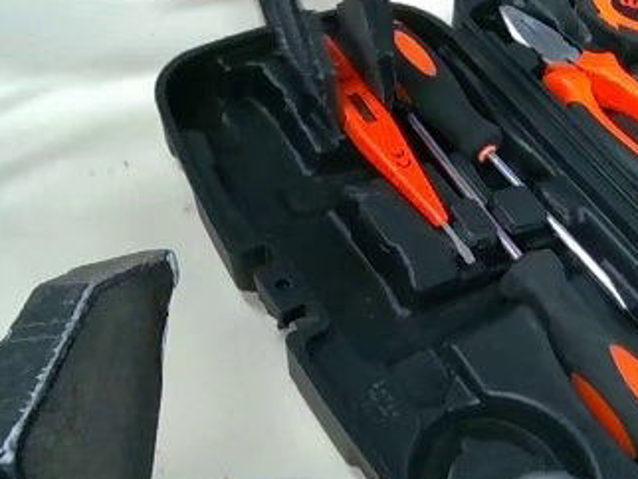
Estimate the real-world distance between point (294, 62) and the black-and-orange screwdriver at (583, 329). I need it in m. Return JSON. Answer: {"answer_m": 0.142}
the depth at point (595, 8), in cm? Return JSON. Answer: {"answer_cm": 35.5}
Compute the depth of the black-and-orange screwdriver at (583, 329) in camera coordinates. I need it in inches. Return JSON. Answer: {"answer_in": 10.1}
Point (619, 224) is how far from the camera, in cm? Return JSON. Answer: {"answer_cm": 28.0}
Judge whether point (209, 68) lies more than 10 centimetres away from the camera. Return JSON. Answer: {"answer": true}
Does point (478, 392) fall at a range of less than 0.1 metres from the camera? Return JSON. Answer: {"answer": false}
